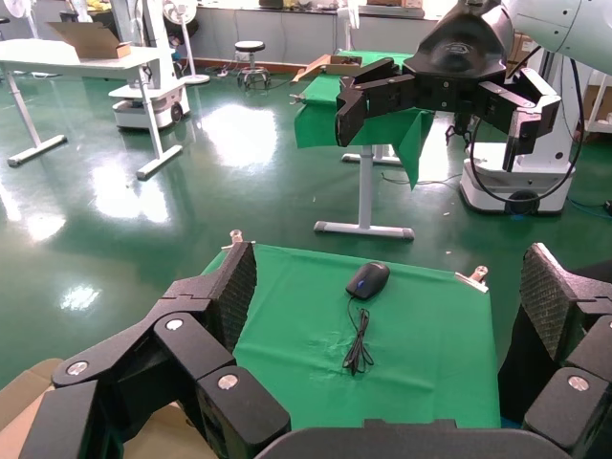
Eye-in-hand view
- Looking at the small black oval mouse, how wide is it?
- 6.1 cm.
